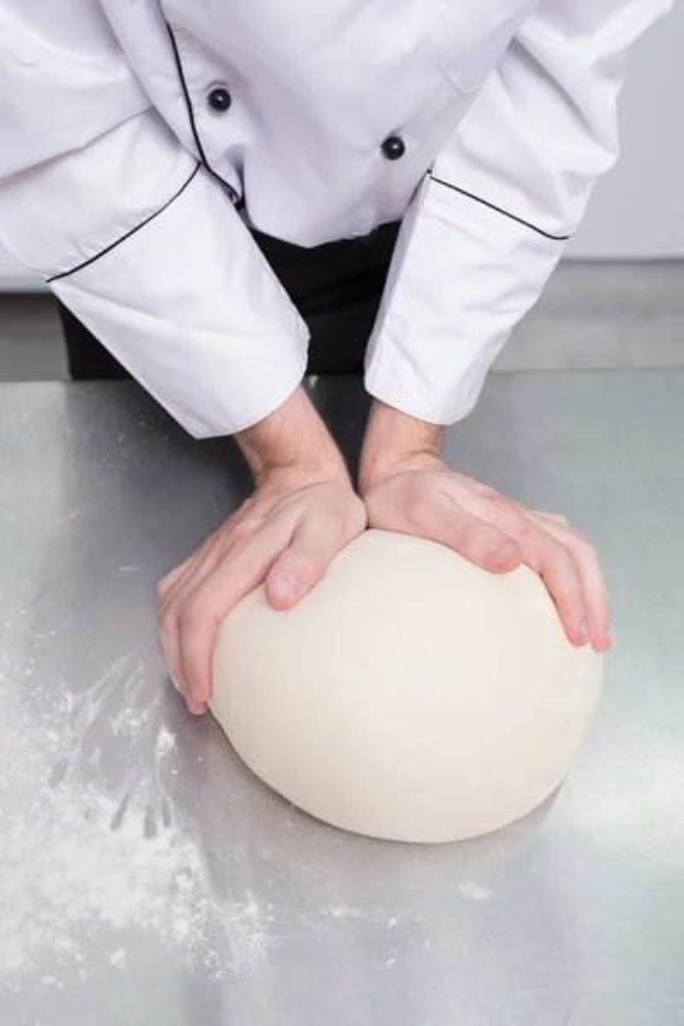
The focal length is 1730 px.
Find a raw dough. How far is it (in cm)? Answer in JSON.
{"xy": [406, 691], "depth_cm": 116.2}
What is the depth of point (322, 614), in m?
1.184
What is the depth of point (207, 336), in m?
1.272
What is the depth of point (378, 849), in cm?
121.2
